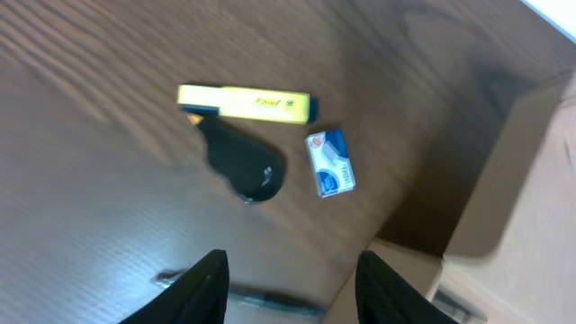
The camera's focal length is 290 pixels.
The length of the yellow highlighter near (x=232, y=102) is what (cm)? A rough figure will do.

Approximately 12 cm

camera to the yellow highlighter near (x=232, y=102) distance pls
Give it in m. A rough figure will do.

Approximately 0.24 m

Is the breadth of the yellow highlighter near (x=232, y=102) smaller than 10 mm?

No

